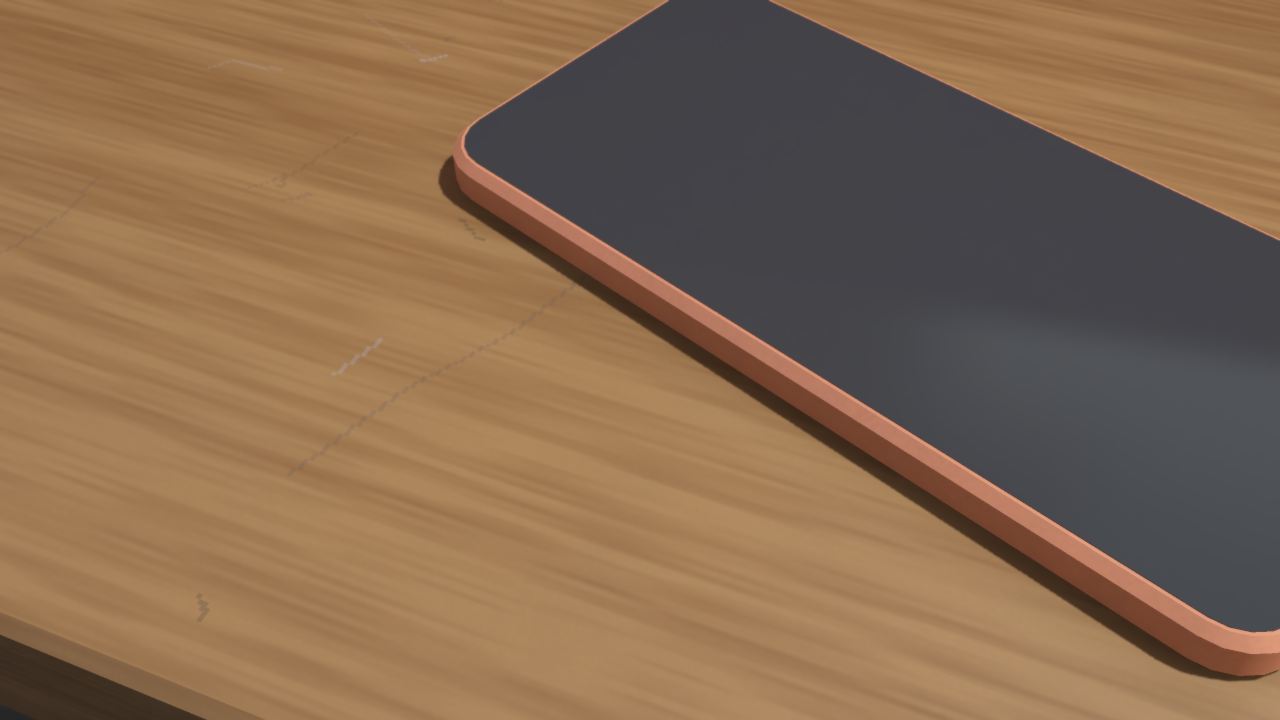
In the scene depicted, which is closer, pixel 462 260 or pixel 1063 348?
pixel 1063 348

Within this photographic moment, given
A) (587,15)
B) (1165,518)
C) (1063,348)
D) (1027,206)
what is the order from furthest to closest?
(587,15)
(1027,206)
(1063,348)
(1165,518)

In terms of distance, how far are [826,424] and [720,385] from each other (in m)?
0.017

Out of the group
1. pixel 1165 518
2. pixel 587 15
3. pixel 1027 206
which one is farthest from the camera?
pixel 587 15

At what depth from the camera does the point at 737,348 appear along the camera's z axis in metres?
0.200

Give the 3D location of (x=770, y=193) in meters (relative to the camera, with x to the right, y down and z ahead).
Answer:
(0.021, -0.026, 0.220)

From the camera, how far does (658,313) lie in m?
0.210

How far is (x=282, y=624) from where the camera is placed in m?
0.177

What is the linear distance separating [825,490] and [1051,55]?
0.368 feet

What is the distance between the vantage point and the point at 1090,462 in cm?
18.2

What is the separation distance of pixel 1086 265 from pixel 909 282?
1.06 inches

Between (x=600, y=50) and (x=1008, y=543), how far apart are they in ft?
0.382

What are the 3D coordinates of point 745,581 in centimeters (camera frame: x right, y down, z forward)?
(1.4, 2.9, 18.0)

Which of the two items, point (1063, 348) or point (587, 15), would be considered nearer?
point (1063, 348)

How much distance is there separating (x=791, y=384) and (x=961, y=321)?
0.027 m

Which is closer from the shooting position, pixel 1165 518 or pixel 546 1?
pixel 1165 518

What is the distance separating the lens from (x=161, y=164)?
24.1cm

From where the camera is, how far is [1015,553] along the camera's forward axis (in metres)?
0.182

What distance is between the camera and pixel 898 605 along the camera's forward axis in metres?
0.177

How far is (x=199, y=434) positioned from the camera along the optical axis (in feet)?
0.652

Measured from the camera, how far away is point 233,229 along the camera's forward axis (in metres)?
0.229

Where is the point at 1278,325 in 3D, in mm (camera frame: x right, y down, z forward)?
(91, -5, 198)
